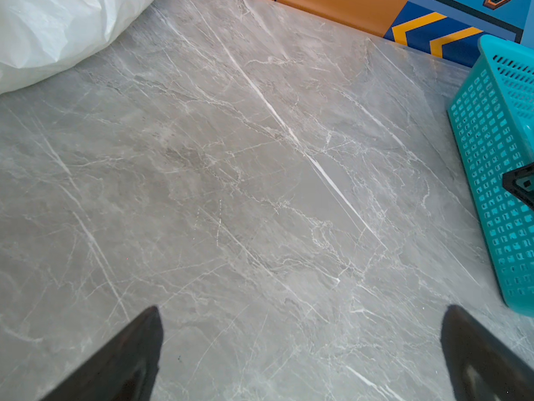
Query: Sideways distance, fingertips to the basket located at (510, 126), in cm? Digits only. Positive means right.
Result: 24
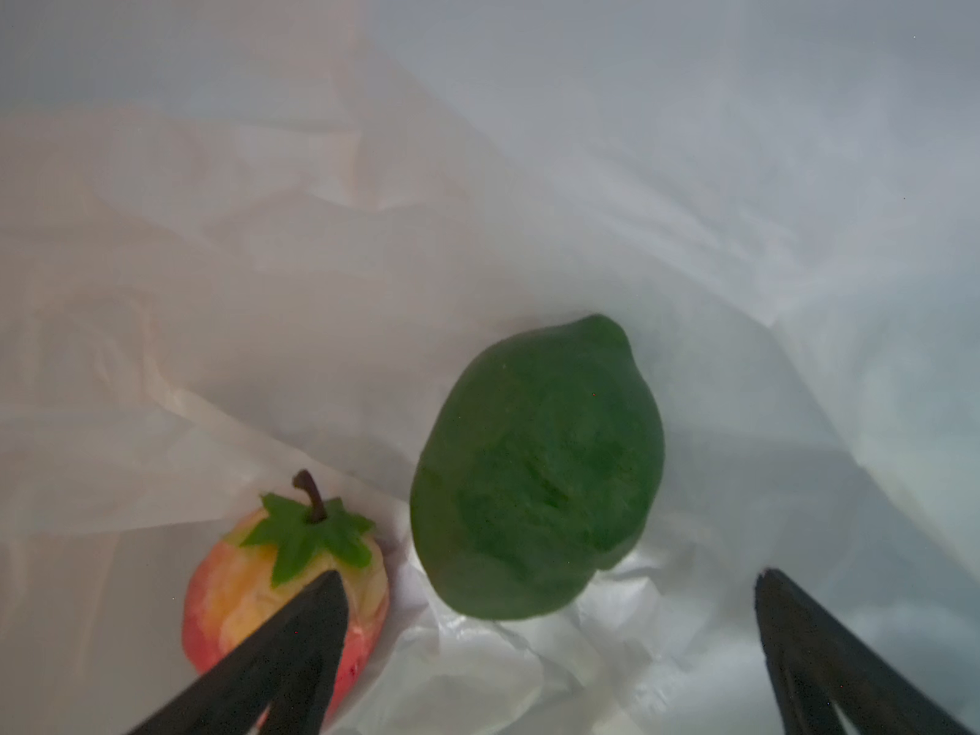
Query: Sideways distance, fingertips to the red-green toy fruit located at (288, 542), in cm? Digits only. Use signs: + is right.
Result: -9
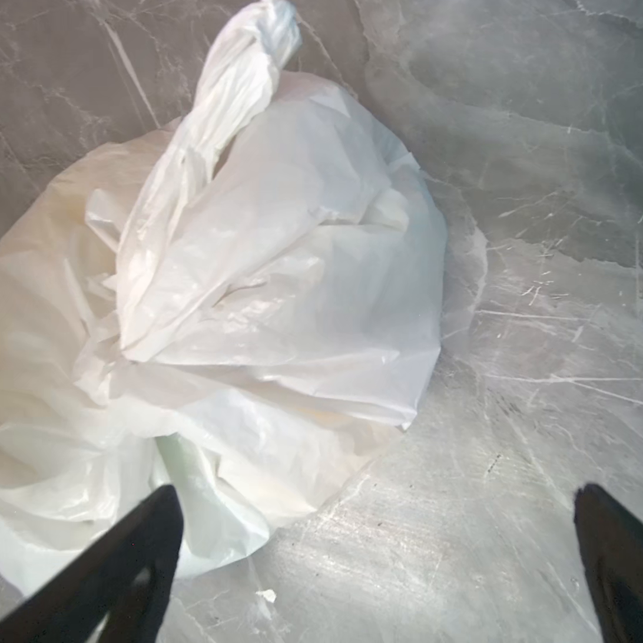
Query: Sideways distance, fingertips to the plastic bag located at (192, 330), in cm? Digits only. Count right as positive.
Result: -7
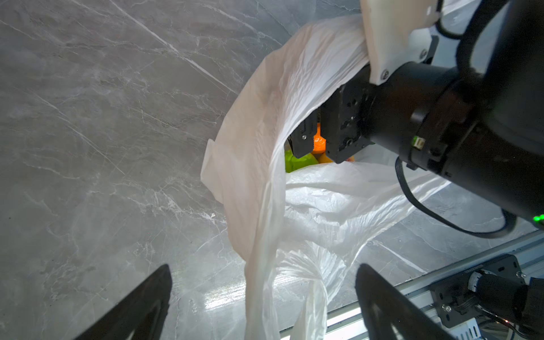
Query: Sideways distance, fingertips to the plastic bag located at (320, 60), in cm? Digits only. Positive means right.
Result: 4
